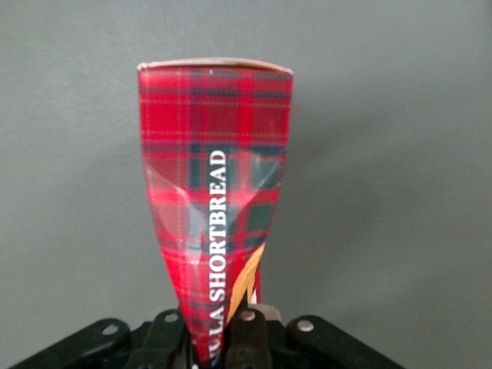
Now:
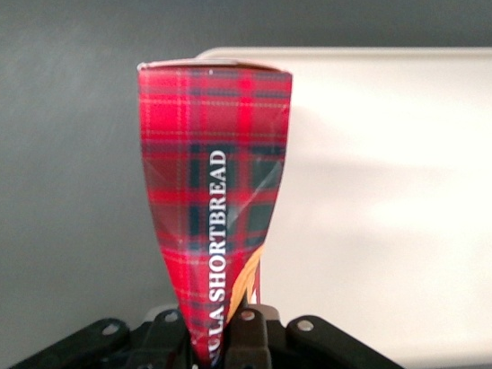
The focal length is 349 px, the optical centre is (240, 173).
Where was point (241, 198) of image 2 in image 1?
moved
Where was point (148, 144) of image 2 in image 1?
moved
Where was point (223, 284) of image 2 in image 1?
moved
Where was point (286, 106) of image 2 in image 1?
moved
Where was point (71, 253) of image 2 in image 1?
[402, 39]
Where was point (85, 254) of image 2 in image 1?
[416, 35]
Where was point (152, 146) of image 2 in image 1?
moved
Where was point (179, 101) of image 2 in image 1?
moved
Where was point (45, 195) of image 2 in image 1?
out of view
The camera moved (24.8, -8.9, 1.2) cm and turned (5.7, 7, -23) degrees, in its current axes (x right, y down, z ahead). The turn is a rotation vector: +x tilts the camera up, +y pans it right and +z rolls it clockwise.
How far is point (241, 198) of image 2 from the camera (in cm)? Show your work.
Match in image 1: it moved, so can't triangulate
Depth by eye: about 9.6 cm
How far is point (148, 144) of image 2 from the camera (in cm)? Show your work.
Match in image 1: it moved, so can't triangulate
Depth by eye: about 9.4 cm
